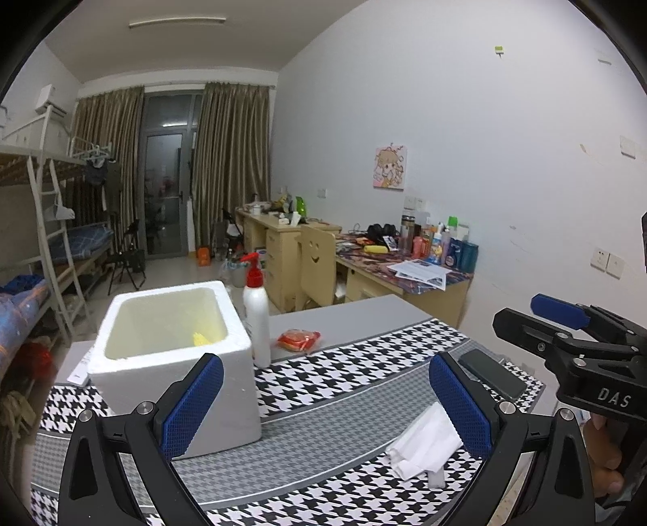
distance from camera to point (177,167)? 116.1 inches
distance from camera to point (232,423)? 9.2 inches
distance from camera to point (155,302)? 11.4 inches
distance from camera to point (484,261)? 41.9 inches
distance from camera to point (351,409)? 13.4 inches
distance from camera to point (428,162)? 49.2 inches
